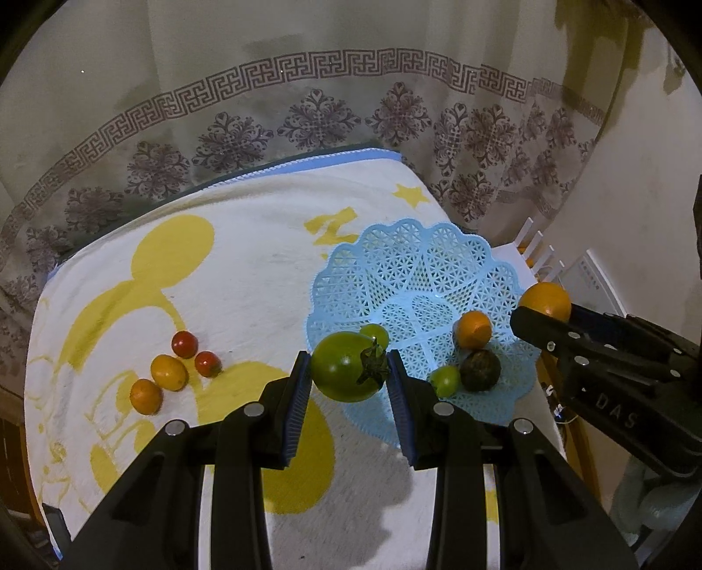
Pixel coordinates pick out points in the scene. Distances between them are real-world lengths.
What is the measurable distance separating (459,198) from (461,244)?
371 mm

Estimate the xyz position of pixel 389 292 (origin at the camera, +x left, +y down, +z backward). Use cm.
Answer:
(-4.3, 0.3, -27.9)

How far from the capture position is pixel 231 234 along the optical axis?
0.333 meters

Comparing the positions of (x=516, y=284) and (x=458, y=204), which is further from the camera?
(x=458, y=204)

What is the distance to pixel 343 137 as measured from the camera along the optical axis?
44.9cm

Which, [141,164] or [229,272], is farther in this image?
[141,164]

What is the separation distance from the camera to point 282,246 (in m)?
0.314

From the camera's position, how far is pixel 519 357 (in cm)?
21.0

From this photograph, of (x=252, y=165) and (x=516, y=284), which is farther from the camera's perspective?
(x=252, y=165)

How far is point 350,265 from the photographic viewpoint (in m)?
0.256

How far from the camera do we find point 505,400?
7.35 inches

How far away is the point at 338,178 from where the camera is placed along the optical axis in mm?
366

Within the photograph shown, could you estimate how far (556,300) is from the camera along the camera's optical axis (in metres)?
0.128

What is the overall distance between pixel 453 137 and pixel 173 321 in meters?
0.492

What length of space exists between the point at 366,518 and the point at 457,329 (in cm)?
19.9

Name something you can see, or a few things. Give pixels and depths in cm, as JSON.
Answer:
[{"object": "cloth", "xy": [246, 281], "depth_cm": 29.5}, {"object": "blue basket", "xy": [417, 268], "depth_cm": 28.2}, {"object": "green tomato", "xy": [349, 366], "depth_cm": 10.6}]

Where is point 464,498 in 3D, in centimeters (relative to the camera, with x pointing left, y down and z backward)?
(-2.7, 4.8, -4.4)

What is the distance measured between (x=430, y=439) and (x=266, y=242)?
299 millimetres
